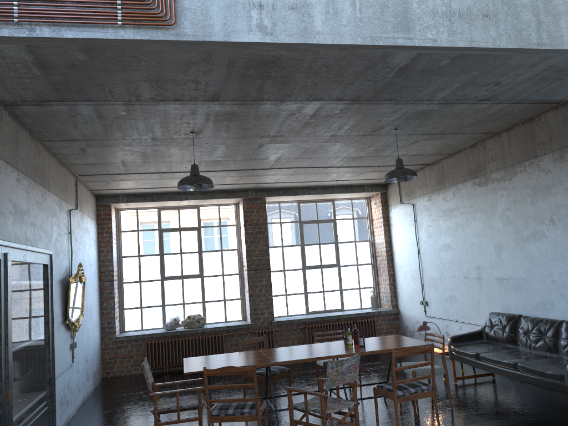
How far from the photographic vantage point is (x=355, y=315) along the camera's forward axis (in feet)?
38.0

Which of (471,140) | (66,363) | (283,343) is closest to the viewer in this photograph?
(66,363)

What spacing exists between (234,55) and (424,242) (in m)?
8.05

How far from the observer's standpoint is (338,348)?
6464 millimetres

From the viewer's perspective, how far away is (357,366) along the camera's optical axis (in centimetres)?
536

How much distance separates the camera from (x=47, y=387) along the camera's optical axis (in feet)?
13.8

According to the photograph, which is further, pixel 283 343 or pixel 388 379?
pixel 283 343

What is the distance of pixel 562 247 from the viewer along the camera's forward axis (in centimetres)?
670

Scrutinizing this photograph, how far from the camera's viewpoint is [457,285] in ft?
30.5

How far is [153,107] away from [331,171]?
5.16 meters

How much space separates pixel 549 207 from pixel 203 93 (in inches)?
210

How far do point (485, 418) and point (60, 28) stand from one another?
601 cm

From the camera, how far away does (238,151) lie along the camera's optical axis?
7.86 m

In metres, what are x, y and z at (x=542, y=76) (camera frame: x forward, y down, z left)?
(4.18, -1.16, -2.20)

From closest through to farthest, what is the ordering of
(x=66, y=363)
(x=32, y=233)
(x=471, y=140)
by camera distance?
1. (x=32, y=233)
2. (x=66, y=363)
3. (x=471, y=140)

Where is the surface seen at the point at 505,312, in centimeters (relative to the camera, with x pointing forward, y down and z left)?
(796, 161, -358)

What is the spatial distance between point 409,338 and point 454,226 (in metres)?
3.26

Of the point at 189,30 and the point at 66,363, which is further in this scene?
the point at 66,363

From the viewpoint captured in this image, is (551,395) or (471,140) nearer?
(551,395)

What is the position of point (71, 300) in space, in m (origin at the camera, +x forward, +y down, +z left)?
(7.53, 1.34, 3.25)

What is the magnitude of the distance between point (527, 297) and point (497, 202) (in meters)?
1.56

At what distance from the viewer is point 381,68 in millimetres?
3744

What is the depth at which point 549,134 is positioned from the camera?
6819 mm
